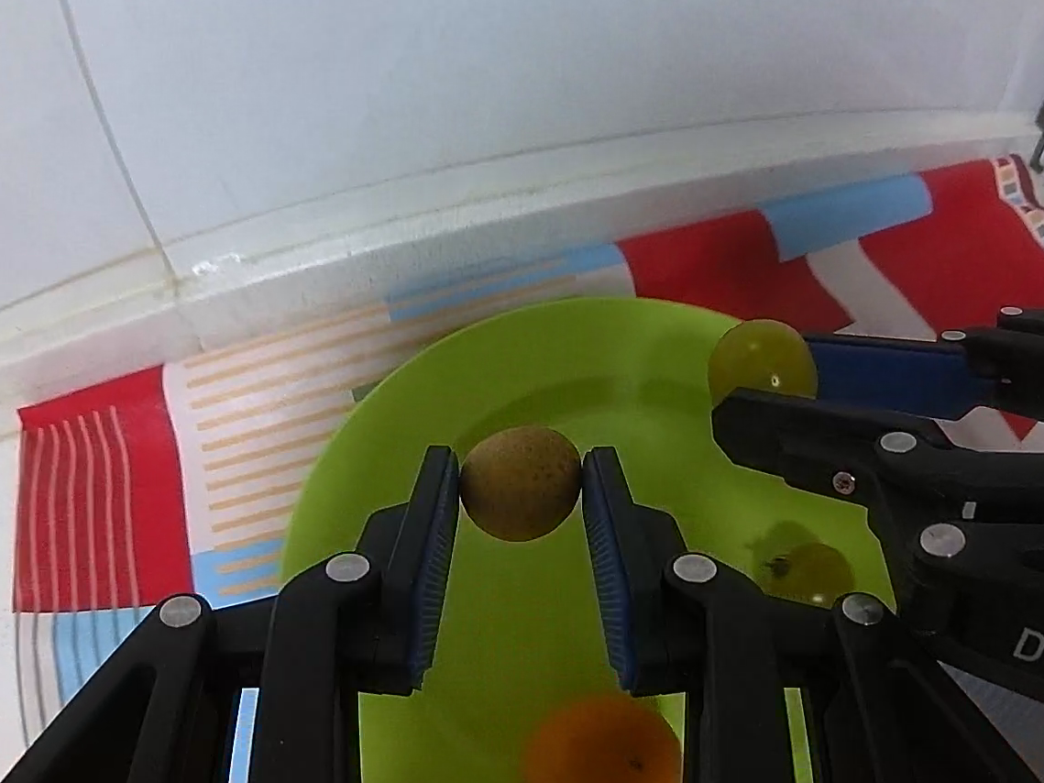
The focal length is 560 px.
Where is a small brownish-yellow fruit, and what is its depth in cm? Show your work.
Location: (518, 477)
Opposite edges: (520, 426), (520, 541)
Size in the image = 541 - 426 = 115 px
Real size ~ 2.4 cm
Depth = focal length * real size / size in the image = 560 * 2.4 / 115 = 11.7 cm
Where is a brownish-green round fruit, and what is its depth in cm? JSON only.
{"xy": [763, 353], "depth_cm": 12.3}
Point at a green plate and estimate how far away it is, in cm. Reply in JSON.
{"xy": [599, 369], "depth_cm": 20.8}
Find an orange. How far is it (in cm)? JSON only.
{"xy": [599, 766], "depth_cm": 9.9}
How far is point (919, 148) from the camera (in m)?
0.295
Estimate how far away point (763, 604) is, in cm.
6.4
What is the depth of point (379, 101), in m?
0.184
